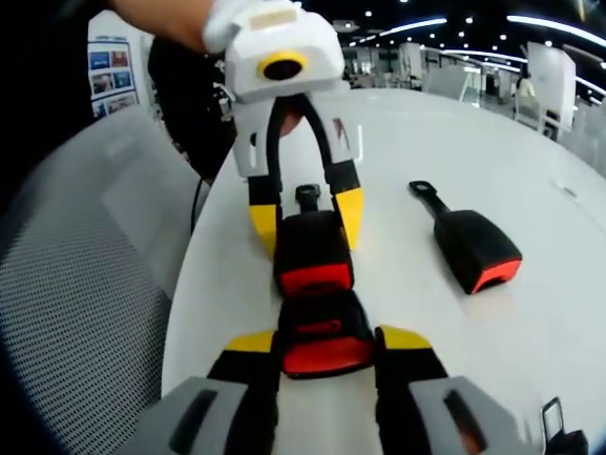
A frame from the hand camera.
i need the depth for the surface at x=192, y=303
16.1 cm
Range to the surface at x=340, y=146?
15.4 cm
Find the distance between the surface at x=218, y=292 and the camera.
16.6 cm
